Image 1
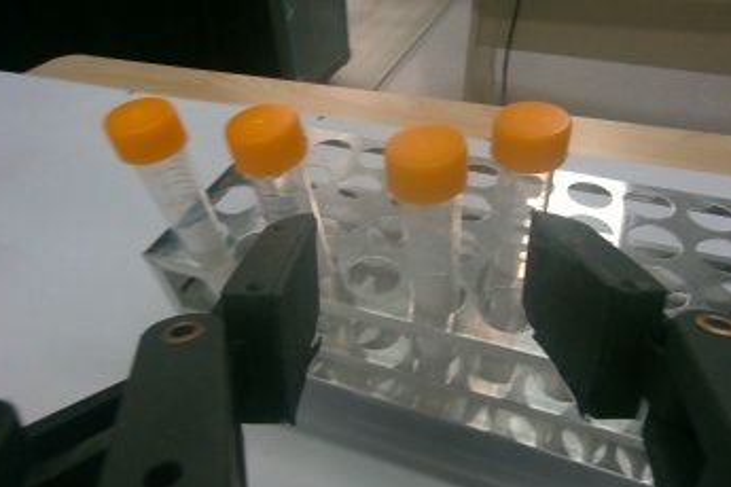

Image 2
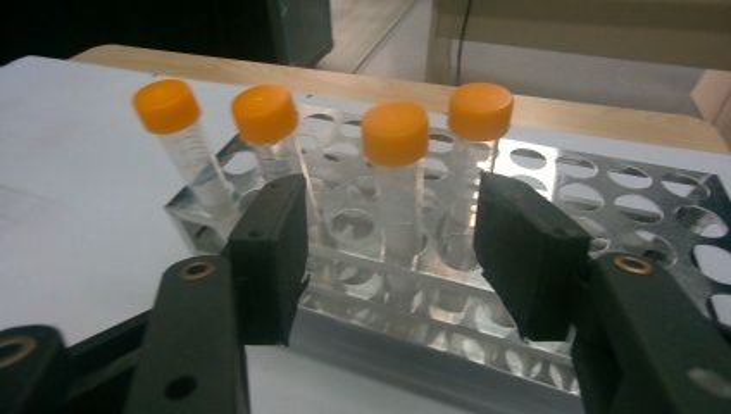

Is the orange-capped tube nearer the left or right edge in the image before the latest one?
Left

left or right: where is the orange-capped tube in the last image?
Left

